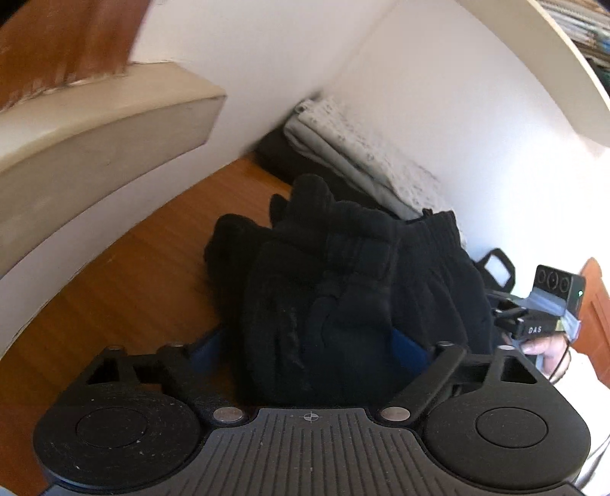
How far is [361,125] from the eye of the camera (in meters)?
0.41

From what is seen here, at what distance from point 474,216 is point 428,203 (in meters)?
0.33

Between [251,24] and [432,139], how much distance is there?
1.753ft

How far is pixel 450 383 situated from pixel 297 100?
1.277ft

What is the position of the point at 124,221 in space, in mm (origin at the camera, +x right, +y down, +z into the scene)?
(-118, -23, 150)

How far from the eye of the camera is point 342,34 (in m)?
0.30

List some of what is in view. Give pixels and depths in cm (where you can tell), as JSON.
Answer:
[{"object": "wooden table", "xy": [152, 274], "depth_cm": 15.5}, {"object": "pale window ledge", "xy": [95, 125]}]

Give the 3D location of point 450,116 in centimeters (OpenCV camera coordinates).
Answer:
(30.3, -30.9, 51.2)

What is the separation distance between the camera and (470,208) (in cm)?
61.9

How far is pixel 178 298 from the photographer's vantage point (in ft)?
0.51

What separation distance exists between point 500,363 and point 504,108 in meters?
0.65

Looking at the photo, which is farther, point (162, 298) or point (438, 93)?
point (438, 93)

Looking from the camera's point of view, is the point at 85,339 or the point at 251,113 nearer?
the point at 85,339

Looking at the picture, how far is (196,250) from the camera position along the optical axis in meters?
0.19

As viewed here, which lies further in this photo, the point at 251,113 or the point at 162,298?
the point at 251,113

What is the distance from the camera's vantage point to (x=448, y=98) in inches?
19.28

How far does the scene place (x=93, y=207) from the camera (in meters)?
0.11

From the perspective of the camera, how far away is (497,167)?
545 mm
